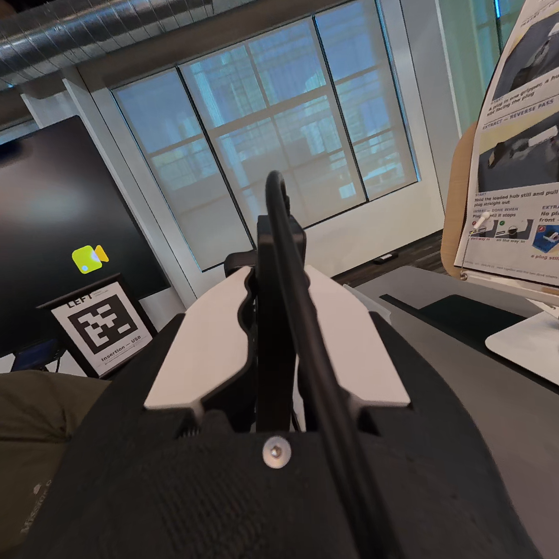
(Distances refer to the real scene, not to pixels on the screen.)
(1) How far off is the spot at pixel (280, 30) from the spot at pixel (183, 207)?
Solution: ~2.135 metres
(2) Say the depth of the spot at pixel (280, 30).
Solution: ~2.615 metres
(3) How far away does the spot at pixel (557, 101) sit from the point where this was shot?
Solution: ~0.262 metres
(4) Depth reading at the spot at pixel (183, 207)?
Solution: ~2.825 metres
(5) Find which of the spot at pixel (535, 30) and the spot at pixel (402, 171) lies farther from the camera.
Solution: the spot at pixel (402, 171)
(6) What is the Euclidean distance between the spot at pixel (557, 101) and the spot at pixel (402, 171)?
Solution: ~3.292 metres
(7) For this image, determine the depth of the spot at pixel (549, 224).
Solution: ~0.273 metres
